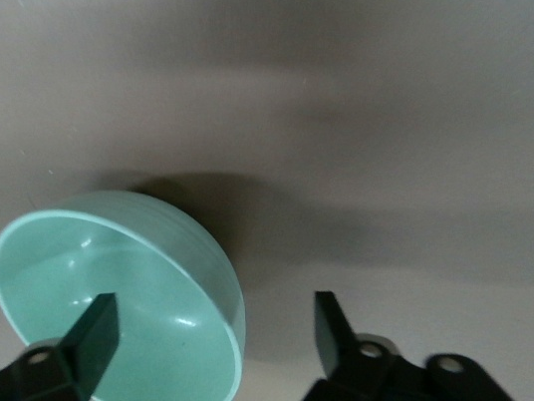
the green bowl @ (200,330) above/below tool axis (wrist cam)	5.0cm down.
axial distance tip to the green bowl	6.4cm.
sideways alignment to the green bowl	1.3cm to the left.
